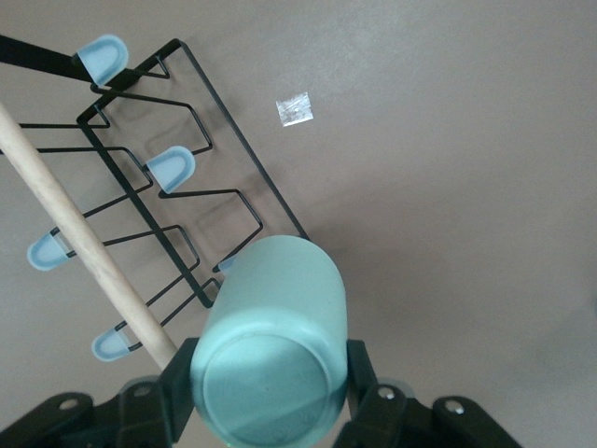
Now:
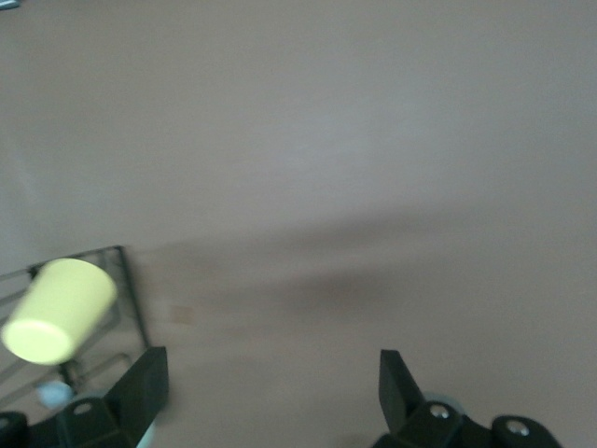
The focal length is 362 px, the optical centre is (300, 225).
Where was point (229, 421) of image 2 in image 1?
[410, 236]
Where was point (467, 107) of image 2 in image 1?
out of view
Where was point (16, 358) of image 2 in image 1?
[109, 255]
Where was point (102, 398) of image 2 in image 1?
on the gripper
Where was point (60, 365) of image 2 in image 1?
[163, 242]
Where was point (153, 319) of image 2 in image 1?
[262, 130]
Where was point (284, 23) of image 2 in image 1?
out of view
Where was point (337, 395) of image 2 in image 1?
[562, 137]
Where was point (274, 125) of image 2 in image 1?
out of view
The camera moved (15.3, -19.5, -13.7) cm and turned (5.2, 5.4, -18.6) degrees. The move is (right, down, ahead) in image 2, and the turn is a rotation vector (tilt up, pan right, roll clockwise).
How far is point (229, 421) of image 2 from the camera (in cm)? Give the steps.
In image 1: (410, 236)
Lens distortion: small
Corrected for the turn = (410, 236) rotated by (-5.2, -5.4, 18.6) degrees = (361, 297)
Parallax in x = 361 - 229 = 132 px
Pixels from centre = 361 - 300 = 61 px
Depth = (focal length × move right - pixels from centre × move ahead) / parallax = (362 × 15.3 - 61 × (-13.7)) / 132 = (5538.6 - (-835.7)) / 132 = 6374.3 / 132 = 48.3 cm
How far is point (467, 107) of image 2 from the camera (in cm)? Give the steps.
In image 1: out of view, so can't triangulate
Depth ≈ 40.7 cm
